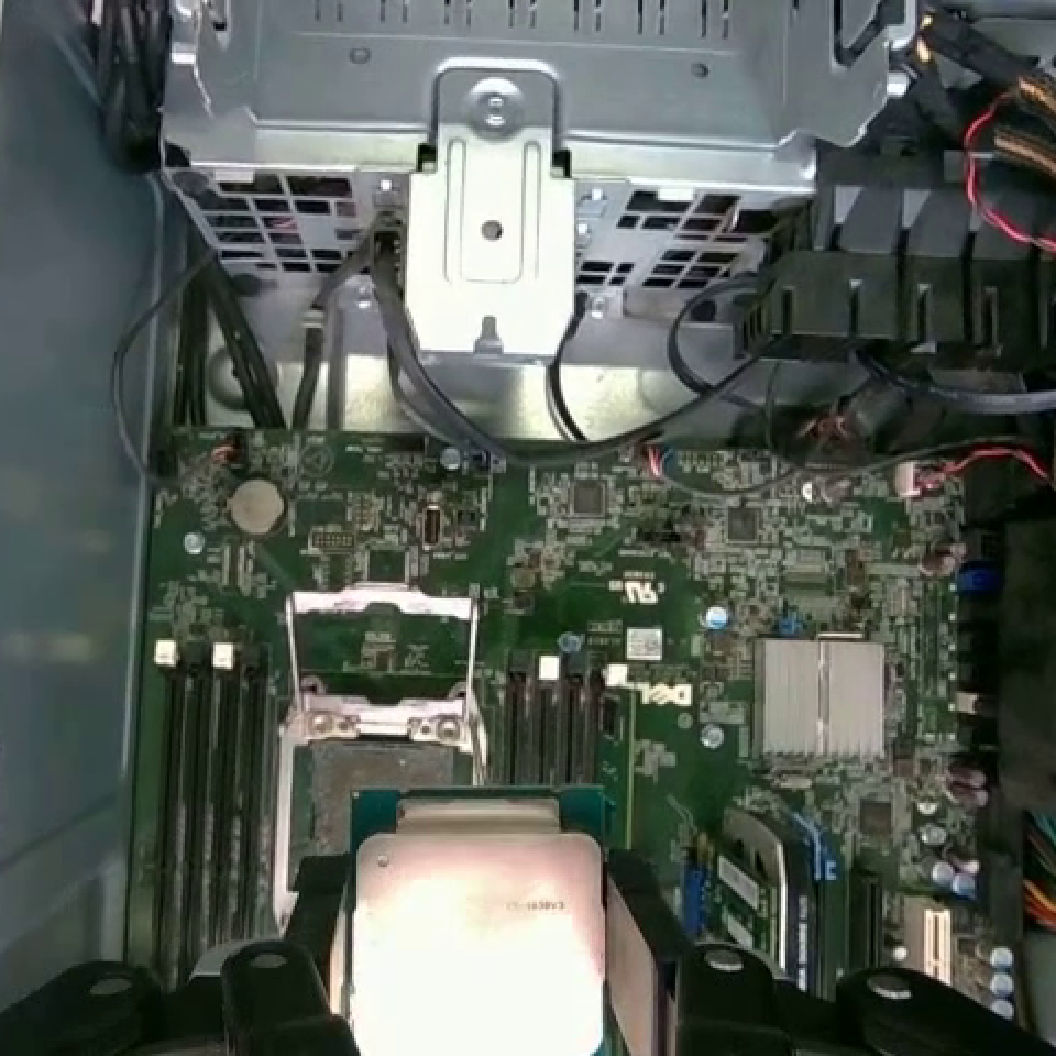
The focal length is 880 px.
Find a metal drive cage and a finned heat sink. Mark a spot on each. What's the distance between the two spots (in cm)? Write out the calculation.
Metal drive cage: at (650, 89), depth ≈ 25.3 cm
Finned heat sink: at (819, 700), depth ≈ 31.3 cm
Offset in the image plane ≈ 20.5 cm
Depth offset = 31.3 - 25.3 = 6.0 cm
Straight-line distance = sqrt(offset in the image plane^2 + depth offset^2) = sqrt(20.5^2 + 6.0^2) = 21.4 cm
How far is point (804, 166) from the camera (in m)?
0.25
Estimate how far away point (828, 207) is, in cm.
25.3
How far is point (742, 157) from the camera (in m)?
0.25
